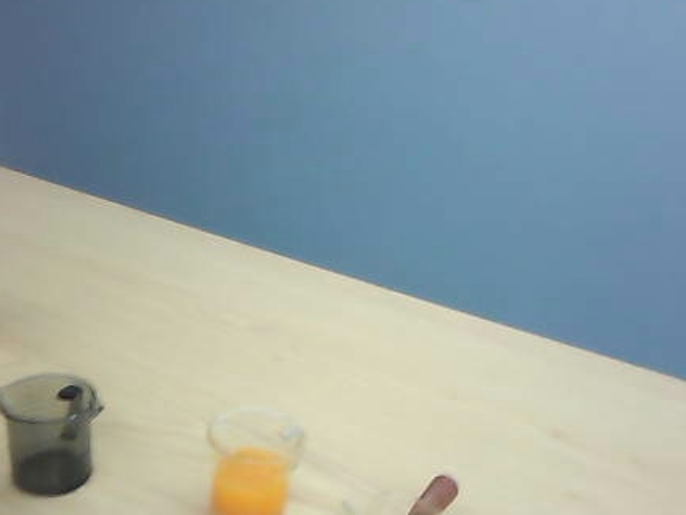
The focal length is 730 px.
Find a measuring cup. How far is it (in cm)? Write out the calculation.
Location: (50, 410)
Endpoints: (41, 374), (68, 491)
Span in pixels = √((68 - 41)² + (491 - 374)²) = 120 px
True span ≈ 8.1 cm
Distance = focal length · true span / span in pixels = 730 · 8.1 / 120 = 49.3 cm
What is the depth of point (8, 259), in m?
0.781
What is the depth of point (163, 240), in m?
0.890
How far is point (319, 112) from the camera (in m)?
1.367
